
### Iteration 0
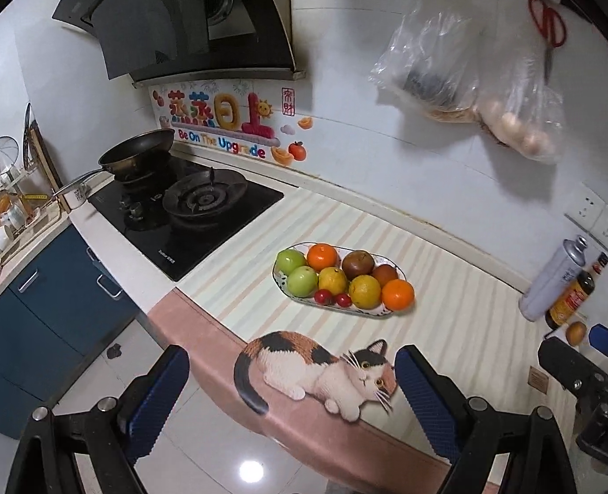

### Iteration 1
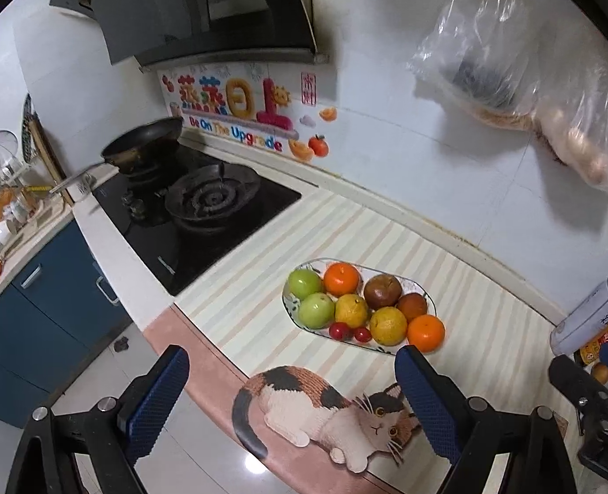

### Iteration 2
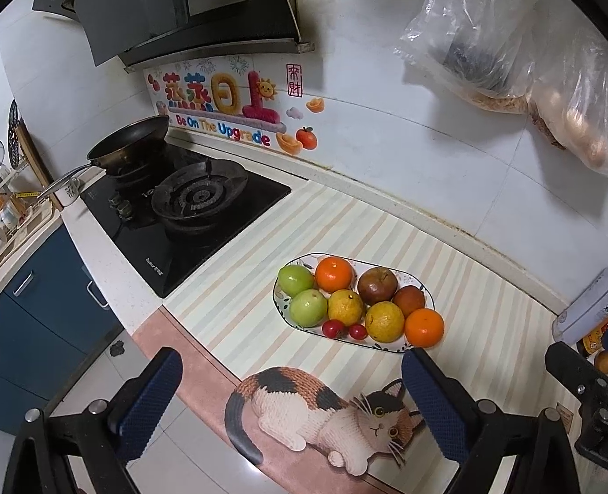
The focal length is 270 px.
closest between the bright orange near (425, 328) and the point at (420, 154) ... bright orange near (425, 328)
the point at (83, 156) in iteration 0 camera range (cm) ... 82
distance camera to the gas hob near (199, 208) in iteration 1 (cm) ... 63
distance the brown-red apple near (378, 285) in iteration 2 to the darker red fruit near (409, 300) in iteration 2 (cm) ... 6
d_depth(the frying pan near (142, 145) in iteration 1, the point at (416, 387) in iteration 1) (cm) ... 58
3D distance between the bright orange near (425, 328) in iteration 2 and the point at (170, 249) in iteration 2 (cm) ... 52
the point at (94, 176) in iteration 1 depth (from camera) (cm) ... 85
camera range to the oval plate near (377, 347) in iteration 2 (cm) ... 37
